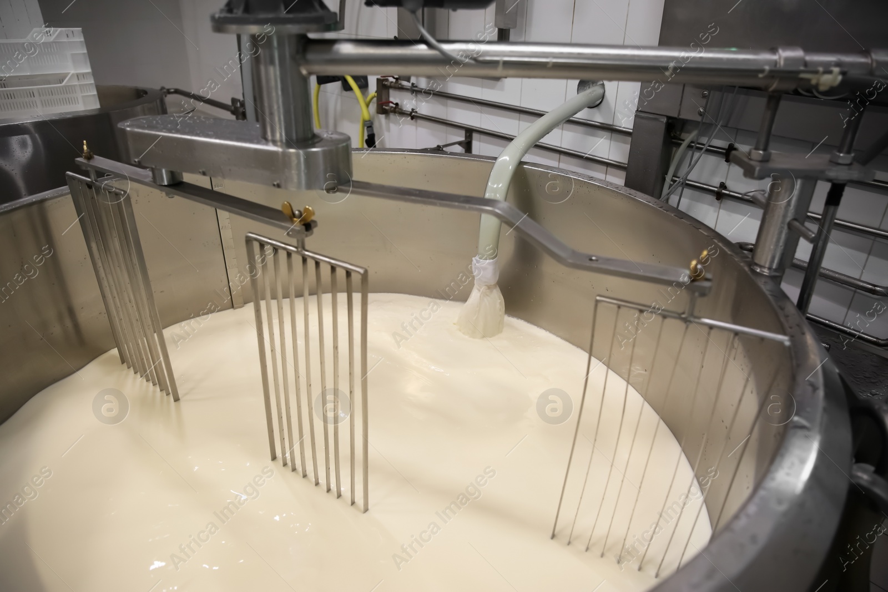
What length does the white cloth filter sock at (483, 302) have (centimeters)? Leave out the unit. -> 23.2
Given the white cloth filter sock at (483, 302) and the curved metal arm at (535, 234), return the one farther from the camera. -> white cloth filter sock
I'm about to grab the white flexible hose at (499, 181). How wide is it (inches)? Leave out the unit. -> 2.1
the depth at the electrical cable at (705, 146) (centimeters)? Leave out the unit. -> 174.1
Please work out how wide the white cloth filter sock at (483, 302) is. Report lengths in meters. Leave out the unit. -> 0.112
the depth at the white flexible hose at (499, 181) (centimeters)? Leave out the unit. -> 182.6
